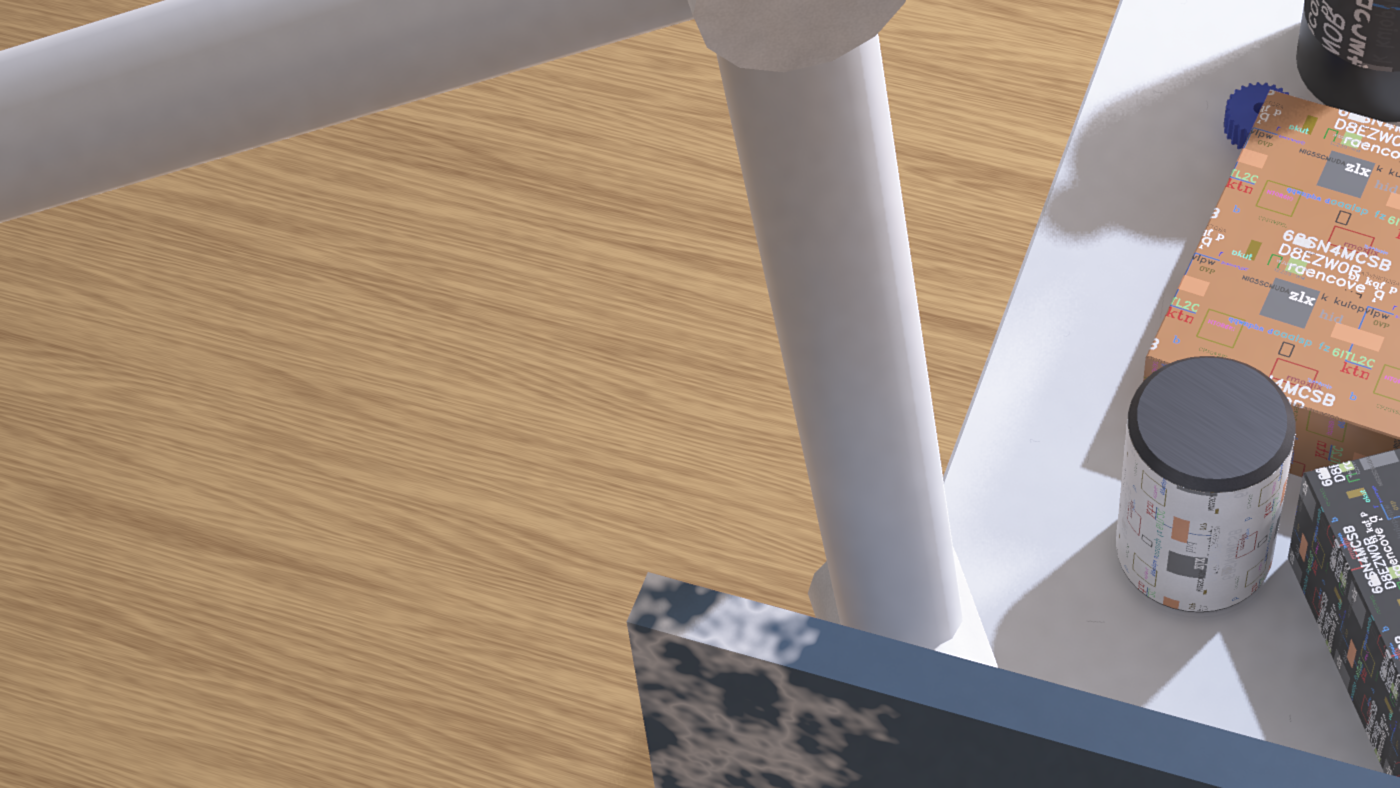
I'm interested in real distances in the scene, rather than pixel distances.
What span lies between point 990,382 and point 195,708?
88.2 centimetres

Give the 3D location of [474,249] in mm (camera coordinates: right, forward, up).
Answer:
(-185, 2331, 118)

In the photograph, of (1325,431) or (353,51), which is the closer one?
(353,51)

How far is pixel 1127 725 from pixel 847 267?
17.0cm

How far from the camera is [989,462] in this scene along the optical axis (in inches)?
54.81

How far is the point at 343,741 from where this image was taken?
2.07m

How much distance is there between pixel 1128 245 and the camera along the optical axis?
4.805ft

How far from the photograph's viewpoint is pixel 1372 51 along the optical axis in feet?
4.79

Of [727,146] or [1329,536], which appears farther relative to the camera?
[727,146]

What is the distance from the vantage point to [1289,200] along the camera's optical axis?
55.22 inches

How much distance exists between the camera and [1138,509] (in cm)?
129.2

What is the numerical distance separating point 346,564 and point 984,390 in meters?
0.86

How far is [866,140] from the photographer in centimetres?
83.0

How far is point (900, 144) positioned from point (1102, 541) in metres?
1.04

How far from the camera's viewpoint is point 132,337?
2.30m

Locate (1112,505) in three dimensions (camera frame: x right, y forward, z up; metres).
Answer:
(0.199, 1.373, -0.054)

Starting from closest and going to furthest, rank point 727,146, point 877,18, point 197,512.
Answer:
point 877,18
point 197,512
point 727,146
